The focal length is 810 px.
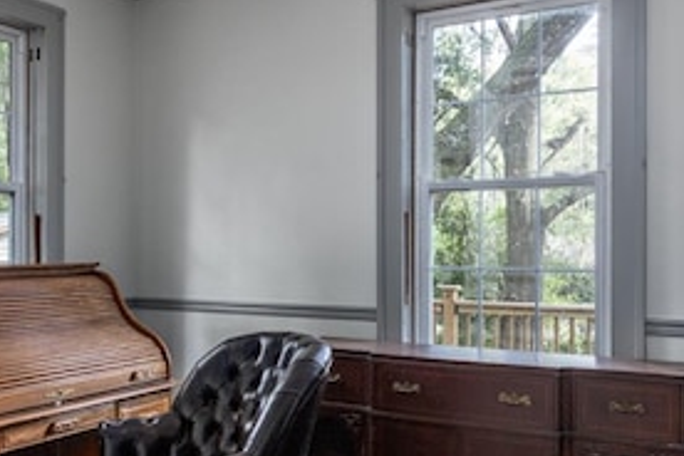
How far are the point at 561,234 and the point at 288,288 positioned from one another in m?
1.26

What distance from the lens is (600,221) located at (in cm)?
361

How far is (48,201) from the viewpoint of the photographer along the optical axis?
3.87m

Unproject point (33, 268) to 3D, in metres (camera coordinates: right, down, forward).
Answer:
(-1.24, 0.16, 3.09)

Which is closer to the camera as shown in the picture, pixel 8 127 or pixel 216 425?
pixel 216 425

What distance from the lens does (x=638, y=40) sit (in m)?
3.49

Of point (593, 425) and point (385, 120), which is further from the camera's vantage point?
point (385, 120)

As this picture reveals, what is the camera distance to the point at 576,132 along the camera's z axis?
369cm

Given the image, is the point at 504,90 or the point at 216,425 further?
the point at 504,90

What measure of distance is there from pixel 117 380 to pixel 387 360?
1.08 m

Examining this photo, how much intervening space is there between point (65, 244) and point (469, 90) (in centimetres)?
206

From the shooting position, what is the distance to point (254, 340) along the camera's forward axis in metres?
3.01

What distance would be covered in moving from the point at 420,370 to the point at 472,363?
20cm

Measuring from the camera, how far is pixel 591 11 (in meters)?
3.68

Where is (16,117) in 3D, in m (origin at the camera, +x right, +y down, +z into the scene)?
(-1.62, -0.55, 3.84)

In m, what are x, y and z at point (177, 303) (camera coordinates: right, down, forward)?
(-0.91, 0.42, 4.36)

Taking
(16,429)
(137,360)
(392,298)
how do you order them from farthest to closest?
(392,298)
(137,360)
(16,429)

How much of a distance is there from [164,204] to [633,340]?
238cm

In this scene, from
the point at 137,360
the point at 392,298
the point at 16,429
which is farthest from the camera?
the point at 392,298

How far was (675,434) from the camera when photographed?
9.67 ft

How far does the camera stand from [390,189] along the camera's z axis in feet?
12.7

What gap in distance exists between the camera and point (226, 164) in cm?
426

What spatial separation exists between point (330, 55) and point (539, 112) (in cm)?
99
